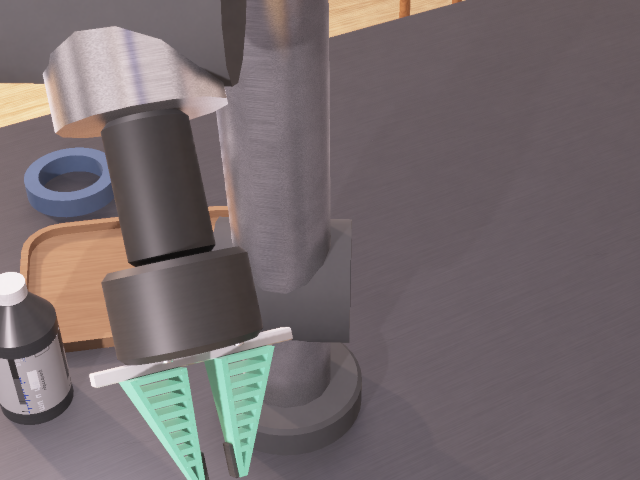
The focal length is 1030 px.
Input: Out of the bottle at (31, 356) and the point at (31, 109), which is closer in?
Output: The bottle at (31, 356).
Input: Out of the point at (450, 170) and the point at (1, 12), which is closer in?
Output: The point at (1, 12).
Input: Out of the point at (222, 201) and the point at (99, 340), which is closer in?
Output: The point at (99, 340).
